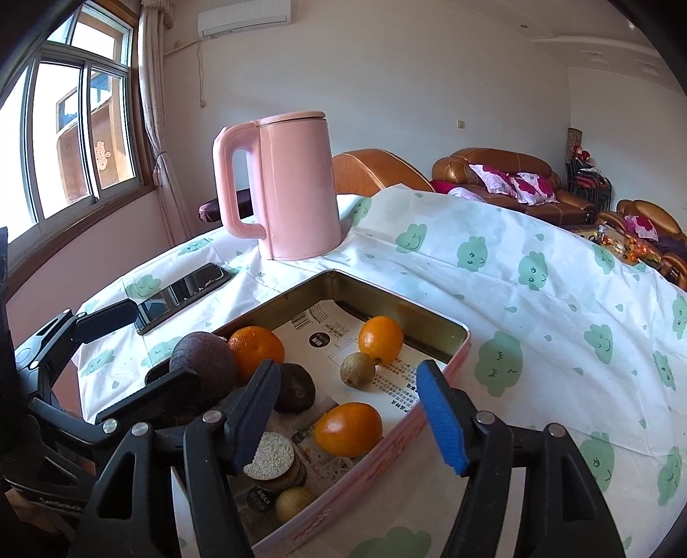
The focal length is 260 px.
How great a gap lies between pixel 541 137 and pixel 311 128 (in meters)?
3.954

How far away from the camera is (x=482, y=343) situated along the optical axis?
0.694 feet

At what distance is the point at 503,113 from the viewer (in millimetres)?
2161

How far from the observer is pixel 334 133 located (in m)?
2.015

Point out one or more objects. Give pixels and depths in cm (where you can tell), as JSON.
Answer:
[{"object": "glossy black phone", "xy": [180, 296], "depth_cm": 30.4}, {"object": "pink kettle", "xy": [287, 188], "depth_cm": 33.2}, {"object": "tin", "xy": [454, 348]}, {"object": "dusky purple fruit", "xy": [202, 364], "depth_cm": 13.7}, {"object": "white tablecloth", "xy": [536, 309], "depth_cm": 24.1}]

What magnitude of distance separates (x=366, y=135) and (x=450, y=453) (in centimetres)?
253.3

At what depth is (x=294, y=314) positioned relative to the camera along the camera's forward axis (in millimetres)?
244

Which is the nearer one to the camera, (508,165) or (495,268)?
(495,268)

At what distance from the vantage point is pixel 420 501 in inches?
4.51

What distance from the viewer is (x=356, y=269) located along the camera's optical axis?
31.8cm

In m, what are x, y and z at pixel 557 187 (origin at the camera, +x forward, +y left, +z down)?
(2.351, -2.686, -1.386)

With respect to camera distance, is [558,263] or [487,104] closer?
[558,263]

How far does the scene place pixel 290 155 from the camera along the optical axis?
0.308 m

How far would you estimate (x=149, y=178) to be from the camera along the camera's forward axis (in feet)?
4.583

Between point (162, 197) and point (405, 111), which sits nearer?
point (162, 197)

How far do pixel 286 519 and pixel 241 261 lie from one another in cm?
37.0

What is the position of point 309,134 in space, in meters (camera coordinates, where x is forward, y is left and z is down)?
(0.303, 0.050, -0.215)

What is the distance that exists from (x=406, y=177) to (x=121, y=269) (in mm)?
1627
